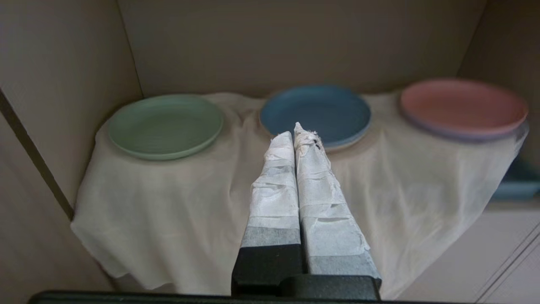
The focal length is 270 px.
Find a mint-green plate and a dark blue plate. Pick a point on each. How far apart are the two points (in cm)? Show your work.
Mint-green plate: at (165, 125), depth ~ 52.0 cm
Dark blue plate: at (316, 115), depth ~ 51.8 cm
Difference across the image ~ 29.0 cm
Depth difference = 52.0 - 51.8 = 0.2 cm
Total distance = sqrt(difference across the image**2 + depth difference**2) = sqrt(29.0**2 + 0.2**2) = 29.0 cm
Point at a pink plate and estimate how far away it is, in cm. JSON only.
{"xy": [463, 107], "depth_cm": 54.3}
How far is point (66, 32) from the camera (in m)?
0.41
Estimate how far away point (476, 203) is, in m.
0.48
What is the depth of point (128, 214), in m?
0.43
